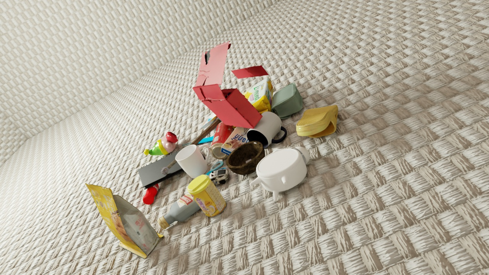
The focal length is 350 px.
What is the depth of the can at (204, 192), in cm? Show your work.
Edge pixels: (194, 178), (219, 213)
Physical span: about 11.7 cm
Span in the image = sqrt((219 - 194)^2 + (213 - 178)^2) = 43 px
Depth = focal length * physical span / span in the image = 350 * 11.7 / 43 = 95.2 cm
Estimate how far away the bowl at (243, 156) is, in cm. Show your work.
Edge pixels: (227, 157), (264, 157)
Physical span: about 10.8 cm
Span in the image = 264 - 227 = 37 px
Depth = focal length * physical span / span in the image = 350 * 10.8 / 37 = 102.2 cm
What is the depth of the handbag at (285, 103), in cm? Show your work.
Edge pixels: (271, 109), (300, 94)
Physical span: about 11.4 cm
Span in the image = sqrt((300 - 271)^2 + (109 - 94)^2) = 33 px
Depth = focal length * physical span / span in the image = 350 * 11.4 / 33 = 120.9 cm
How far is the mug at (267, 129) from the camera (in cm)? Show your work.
Edge pixels: (273, 112), (249, 141)
Physical span: about 12.0 cm
Span in the image = sqrt((273 - 249)^2 + (141 - 112)^2) = 38 px
Depth = focal length * physical span / span in the image = 350 * 12.0 / 38 = 110.5 cm
